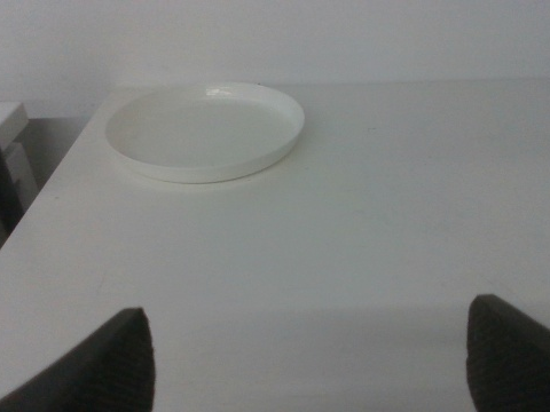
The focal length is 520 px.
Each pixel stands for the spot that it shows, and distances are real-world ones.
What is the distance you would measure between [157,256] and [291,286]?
9.9 centimetres

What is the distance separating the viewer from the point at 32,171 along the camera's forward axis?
2.280ft

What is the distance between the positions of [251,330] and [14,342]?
13.4 centimetres

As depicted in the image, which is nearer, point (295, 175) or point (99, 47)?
point (295, 175)

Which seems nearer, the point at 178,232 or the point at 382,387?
the point at 382,387

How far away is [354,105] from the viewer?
0.568 meters

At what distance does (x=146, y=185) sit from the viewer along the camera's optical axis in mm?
447

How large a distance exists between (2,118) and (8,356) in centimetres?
34.4

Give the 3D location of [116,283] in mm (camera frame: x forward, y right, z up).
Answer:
(343, -102, -50)

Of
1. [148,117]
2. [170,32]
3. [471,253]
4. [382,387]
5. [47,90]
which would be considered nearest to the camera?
[382,387]

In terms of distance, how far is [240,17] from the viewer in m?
0.580

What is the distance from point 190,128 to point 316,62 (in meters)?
0.177

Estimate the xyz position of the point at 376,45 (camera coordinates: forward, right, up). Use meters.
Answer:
(0.590, 0.116, 0.185)

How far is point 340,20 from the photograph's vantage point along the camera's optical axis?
1.892 feet

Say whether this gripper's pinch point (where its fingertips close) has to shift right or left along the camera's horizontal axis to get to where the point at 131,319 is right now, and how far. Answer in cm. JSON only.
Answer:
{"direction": "left", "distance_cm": 4.0}

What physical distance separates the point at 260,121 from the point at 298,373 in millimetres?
316

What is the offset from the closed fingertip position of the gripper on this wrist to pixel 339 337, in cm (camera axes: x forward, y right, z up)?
(17.3, 2.6, -4.5)

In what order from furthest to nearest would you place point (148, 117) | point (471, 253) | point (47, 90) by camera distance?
point (47, 90) → point (148, 117) → point (471, 253)

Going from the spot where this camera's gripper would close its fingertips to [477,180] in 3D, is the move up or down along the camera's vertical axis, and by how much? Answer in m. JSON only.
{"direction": "up", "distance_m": 0.051}

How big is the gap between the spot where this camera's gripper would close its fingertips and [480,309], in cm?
3.6

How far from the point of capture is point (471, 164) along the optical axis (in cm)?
44.6

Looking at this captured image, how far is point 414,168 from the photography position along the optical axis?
44.6cm

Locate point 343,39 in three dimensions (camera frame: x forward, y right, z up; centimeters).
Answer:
(58.9, 7.8, 19.0)

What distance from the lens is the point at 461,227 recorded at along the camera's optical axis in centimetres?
37.1

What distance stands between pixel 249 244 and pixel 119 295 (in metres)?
0.092

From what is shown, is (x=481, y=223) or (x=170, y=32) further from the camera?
(x=170, y=32)

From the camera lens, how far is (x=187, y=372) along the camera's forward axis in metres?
0.279
